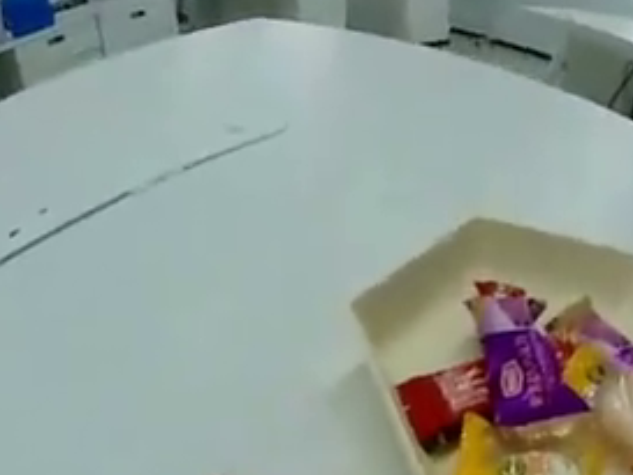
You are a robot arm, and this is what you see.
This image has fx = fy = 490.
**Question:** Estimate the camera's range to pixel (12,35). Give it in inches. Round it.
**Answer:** 72 inches

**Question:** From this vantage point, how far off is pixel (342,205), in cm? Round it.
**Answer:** 35 centimeters

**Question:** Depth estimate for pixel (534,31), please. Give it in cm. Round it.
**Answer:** 401 centimeters

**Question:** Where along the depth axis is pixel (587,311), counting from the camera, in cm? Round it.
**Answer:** 23 centimeters

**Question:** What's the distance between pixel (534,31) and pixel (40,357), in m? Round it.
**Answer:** 4.83 meters

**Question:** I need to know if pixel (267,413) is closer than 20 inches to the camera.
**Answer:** Yes

